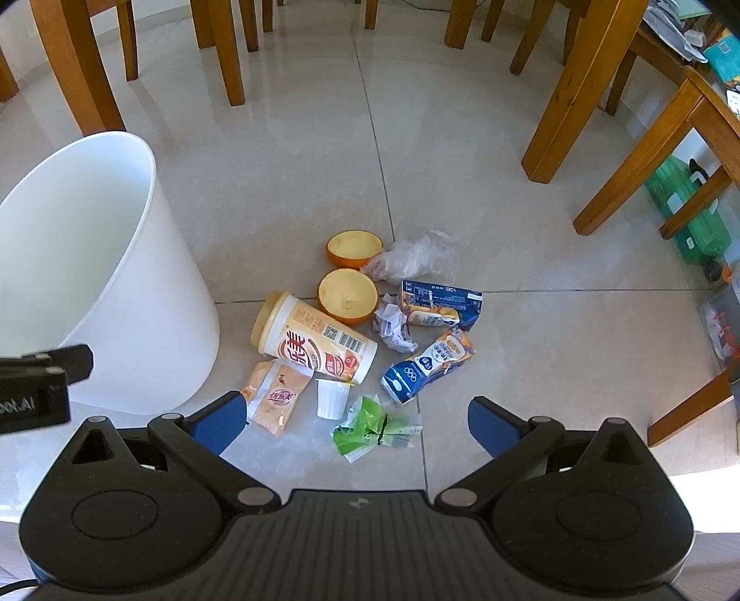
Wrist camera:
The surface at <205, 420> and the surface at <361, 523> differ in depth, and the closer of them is the surface at <361, 523>.
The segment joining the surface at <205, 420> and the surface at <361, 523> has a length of 75 millimetres.
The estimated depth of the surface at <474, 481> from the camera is 57 millimetres.
